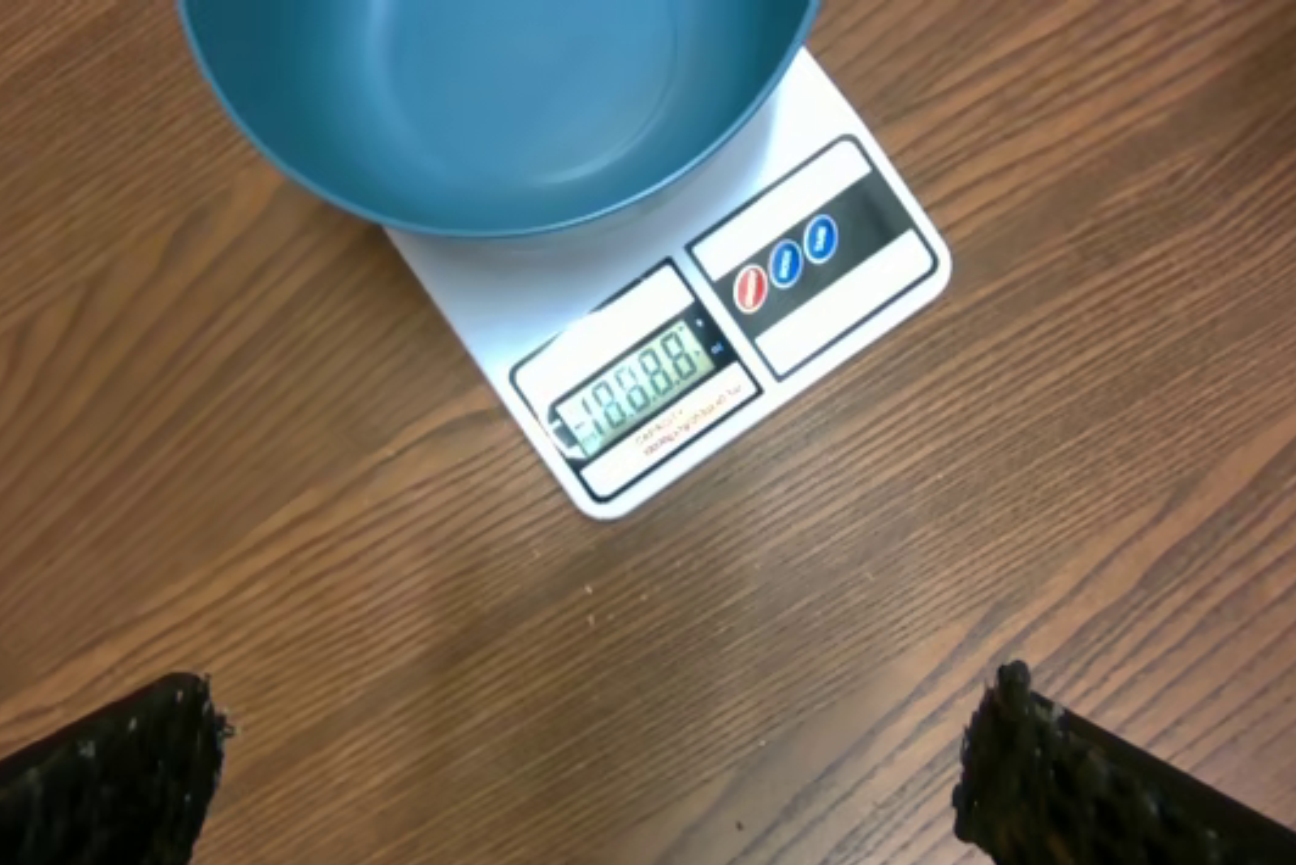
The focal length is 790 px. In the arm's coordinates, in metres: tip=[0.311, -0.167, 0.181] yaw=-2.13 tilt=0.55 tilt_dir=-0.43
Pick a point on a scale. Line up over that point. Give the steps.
Scale: at (654, 325)
Going straight down, the gripper lands at: (643, 582)
Error right in the image ≈ 0.003 m
Error up in the image ≈ 0.087 m
Image right, in the arm's axes = (cos(yaw), sin(yaw)) = (cos(-2.13), sin(-2.13)) = (-0.531, -0.848)
Image up, in the arm's axes = (-sin(yaw), cos(yaw)) = (0.848, -0.531)
Move = error right × image right + error up × image up = 0.003 × (-0.531, -0.848) + 0.087 × (0.848, -0.531) = (0.072, -0.049) m
New position = tip + move = (0.311, -0.167) + (0.072, -0.049) = (0.383, -0.216) m
Length of the move = √(0.072² + (-0.049)²) = 0.087 m
Lined up already (within 0.02 m)? 0.087 ≥ 0.02, so no
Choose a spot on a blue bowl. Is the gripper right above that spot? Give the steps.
Blue bowl: at (473, 118)
Going straight down, the gripper lands at: (643, 582)
Error right in the image ≈ -0.057 m
Error up in the image ≈ 0.155 m
Image right, in the arm's axes = (cos(yaw), sin(yaw)) = (cos(-2.13), sin(-2.13)) = (-0.531, -0.848)
Image up, in the arm's axes = (-sin(yaw), cos(yaw)) = (0.848, -0.531)
Move = error right × image right + error up × image up = -0.057 × (-0.531, -0.848) + 0.155 × (0.848, -0.531) = (0.162, -0.034) m
New position = tip + move = (0.311, -0.167) + (0.162, -0.034) = (0.473, -0.201) m
Length of the move = √(0.162² + (-0.034)²) = 0.166 m
Lined up (within 0.02 m)? 0.166 ≥ 0.02, so no
